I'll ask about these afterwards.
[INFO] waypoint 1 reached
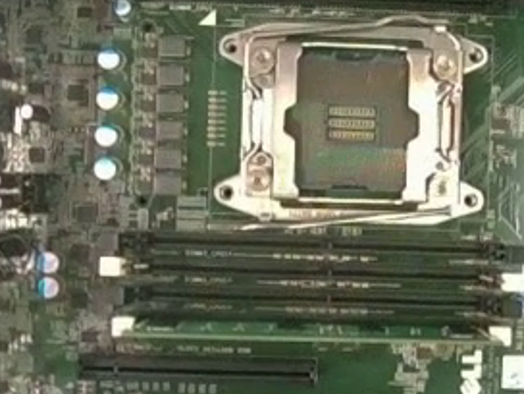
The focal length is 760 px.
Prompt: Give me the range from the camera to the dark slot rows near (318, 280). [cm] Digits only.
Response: 29.4

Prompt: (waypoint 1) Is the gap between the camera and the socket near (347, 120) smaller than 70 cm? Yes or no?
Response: Yes.

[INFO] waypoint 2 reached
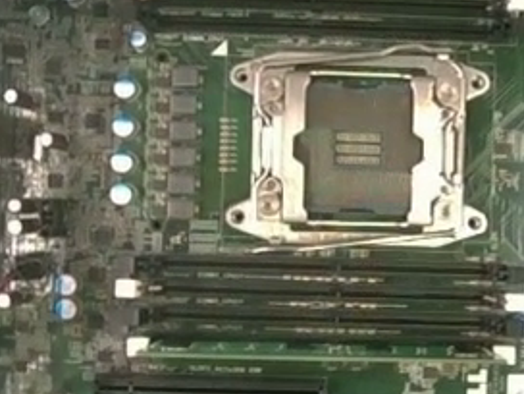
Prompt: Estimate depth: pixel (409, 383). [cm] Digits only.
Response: 30.0

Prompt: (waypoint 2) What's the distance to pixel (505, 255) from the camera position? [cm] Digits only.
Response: 29.7

